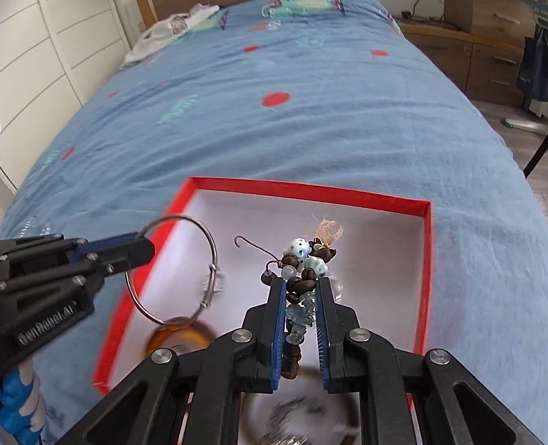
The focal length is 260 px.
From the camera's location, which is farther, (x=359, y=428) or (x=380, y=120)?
(x=380, y=120)

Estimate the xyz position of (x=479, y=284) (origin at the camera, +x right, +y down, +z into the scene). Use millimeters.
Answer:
(148, 47, 143)

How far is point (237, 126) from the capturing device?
339 mm

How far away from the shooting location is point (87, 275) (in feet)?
0.350

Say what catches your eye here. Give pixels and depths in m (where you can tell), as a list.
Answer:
- box (423,268): 0.138 m
- beaded bracelet (303,264)

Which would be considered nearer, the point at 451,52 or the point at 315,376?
the point at 315,376

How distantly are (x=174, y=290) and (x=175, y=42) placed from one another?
1332 millimetres

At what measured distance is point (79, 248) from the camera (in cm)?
13.2

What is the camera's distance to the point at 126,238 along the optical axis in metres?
0.152

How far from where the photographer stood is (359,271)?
17.5cm

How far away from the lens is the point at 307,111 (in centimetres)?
32.3

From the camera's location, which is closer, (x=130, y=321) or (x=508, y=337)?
(x=508, y=337)

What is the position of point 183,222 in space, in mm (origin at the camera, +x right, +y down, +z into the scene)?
(-83, 1, 228)

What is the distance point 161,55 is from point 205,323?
1237mm

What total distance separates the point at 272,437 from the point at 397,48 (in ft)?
2.426

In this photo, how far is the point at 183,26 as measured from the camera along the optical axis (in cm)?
101.0

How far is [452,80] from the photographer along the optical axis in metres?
1.040

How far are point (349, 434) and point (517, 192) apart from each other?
273 mm
